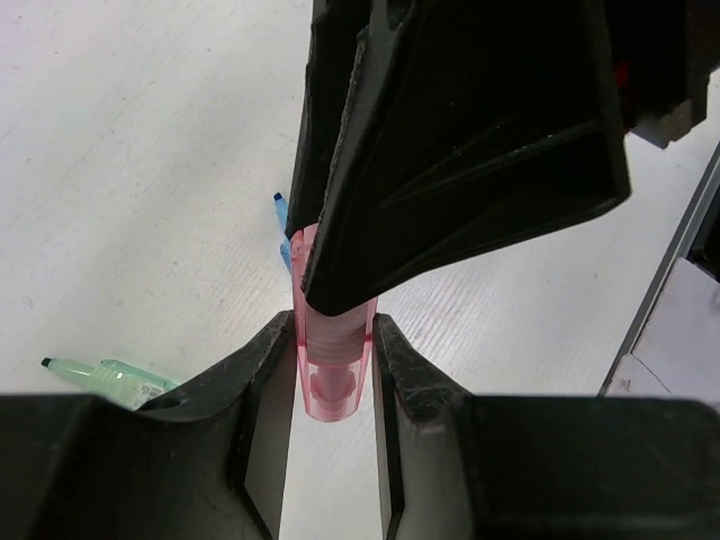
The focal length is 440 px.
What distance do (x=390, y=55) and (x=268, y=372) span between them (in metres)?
0.067

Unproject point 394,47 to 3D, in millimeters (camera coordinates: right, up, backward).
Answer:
(7, 38, -74)

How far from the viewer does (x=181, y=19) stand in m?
0.313

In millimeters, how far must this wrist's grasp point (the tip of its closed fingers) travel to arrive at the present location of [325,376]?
18

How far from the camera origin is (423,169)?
0.313 feet

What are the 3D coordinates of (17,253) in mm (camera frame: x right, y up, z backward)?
(-208, 13, -272)

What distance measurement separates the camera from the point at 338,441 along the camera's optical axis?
28.1 cm

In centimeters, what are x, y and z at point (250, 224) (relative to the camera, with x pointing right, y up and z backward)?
(-6.8, 3.3, -29.6)

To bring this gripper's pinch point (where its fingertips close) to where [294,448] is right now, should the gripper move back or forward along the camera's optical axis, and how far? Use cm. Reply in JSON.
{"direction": "forward", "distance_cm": 12.7}

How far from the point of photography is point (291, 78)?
0.317 m

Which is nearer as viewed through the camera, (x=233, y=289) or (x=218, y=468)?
(x=218, y=468)

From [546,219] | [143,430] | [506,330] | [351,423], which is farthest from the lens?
[506,330]

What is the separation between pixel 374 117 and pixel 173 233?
0.237 metres

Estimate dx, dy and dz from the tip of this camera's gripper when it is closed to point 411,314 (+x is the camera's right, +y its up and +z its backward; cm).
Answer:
(4.6, -1.1, -15.2)

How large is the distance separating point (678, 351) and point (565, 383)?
0.315ft

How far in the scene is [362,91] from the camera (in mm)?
86

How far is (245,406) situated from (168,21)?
1.077ft

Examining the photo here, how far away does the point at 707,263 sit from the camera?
33.8cm

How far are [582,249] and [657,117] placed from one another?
0.266m

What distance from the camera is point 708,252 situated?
33.8cm

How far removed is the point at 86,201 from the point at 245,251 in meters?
0.107

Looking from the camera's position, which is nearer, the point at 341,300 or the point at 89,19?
the point at 341,300

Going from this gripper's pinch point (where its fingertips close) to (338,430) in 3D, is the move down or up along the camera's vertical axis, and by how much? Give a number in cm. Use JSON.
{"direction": "down", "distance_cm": 8.3}

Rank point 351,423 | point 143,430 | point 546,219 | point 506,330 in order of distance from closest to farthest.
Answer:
point 143,430
point 546,219
point 351,423
point 506,330

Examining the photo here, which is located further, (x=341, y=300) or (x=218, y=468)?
(x=341, y=300)

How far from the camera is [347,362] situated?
0.483 ft

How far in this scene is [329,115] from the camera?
11.5 centimetres
